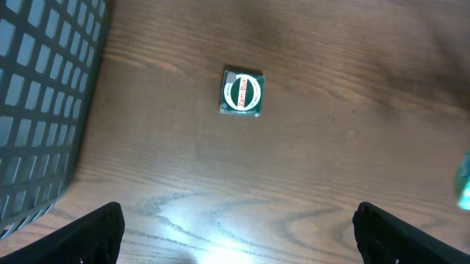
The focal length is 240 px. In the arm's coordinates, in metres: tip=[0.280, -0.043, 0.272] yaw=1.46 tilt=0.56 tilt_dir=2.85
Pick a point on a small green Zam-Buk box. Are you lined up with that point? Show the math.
Small green Zam-Buk box: at (244, 84)
Where the gripper would land: (216, 170)
Gap right in the image ~ 0.040 m
Gap up in the image ~ 0.131 m
Image right, in the arm's axes = (cos(yaw), sin(yaw)) = (cos(1.46), sin(1.46)) = (0.111, 0.994)
Image up, in the arm's axes = (-sin(yaw), cos(yaw)) = (-0.994, 0.111)
Move = gap right * image right + gap up * image up = 0.040 * (0.111, 0.994) + 0.131 * (-0.994, 0.111) = (-0.126, 0.054) m
Target = tip + move = (0.280, -0.043) + (-0.126, 0.054) = (0.154, 0.011) m
Distance to move = sqrt((-0.126)**2 + 0.054**2) = 0.137 m
Lined up (within 0.02 m)? 0.137 >= 0.02, so no
